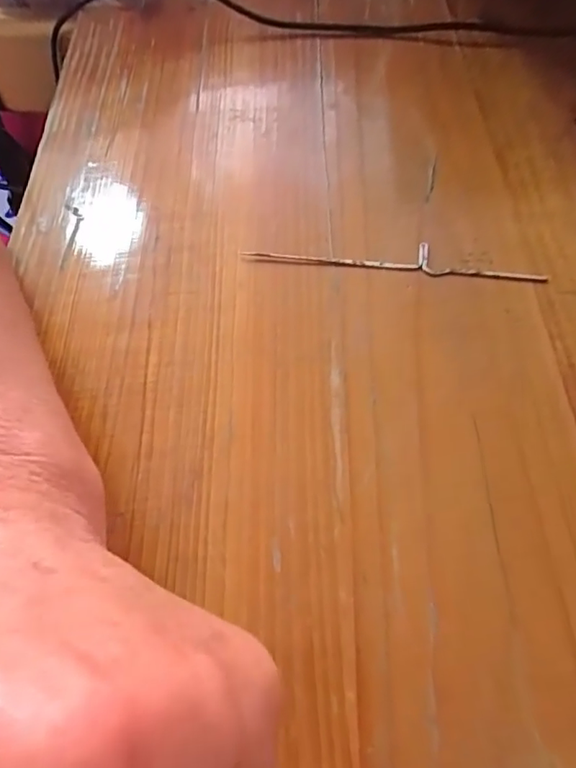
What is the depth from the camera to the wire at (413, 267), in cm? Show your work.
Edges: (245, 252), (548, 278)
Actual size across the line of sight ~ 12.6 cm
Size in the image = sqrt((548 - 245)**2 + (278 - 252)**2) = 304 px
Focal length ~ 530 px
Distance = focal length * actual size / size in the image = 530 * 12.6 / 304 = 22.0 cm
